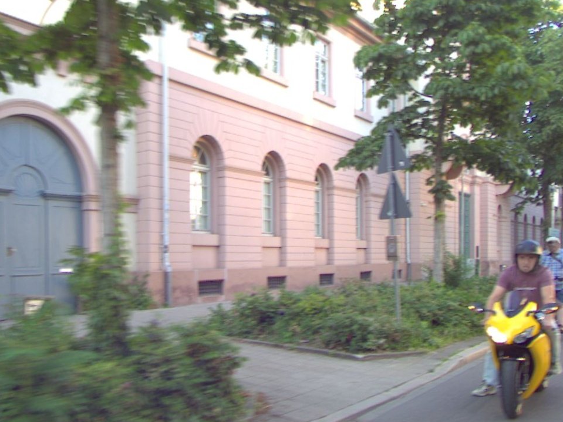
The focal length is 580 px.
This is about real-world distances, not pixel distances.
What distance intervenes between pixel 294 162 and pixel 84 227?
26.3 feet

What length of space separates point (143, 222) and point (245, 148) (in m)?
4.31

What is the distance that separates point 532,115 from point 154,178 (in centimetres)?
1522

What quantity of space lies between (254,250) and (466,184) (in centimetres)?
2069

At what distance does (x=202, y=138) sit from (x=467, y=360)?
8838mm

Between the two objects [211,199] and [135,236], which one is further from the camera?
[211,199]

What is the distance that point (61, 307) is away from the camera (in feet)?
12.6

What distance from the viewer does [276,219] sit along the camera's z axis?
18.1 metres

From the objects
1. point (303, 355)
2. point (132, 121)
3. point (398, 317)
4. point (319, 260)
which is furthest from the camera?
point (319, 260)

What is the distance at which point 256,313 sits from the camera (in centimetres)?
1024

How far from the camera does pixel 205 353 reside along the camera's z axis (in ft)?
27.2

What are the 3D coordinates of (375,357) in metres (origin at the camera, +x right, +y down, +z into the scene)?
(1.35, 2.06, 8.63)

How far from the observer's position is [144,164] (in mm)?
13199

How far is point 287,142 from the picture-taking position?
18.2 meters

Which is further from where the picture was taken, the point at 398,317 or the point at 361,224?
the point at 361,224

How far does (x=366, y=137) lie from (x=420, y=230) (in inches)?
548

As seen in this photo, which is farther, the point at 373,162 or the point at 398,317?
the point at 373,162

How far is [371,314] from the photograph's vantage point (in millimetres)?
9496

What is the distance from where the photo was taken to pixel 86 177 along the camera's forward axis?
12175mm

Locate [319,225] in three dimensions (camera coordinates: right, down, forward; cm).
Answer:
(129, 51, 2067)

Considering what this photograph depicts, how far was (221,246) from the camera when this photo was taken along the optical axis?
15.5 metres

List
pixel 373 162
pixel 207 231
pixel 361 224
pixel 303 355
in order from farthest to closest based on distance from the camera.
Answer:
pixel 361 224 → pixel 207 231 → pixel 373 162 → pixel 303 355

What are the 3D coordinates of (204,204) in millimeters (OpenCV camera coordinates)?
(-2056, -170, 15477)
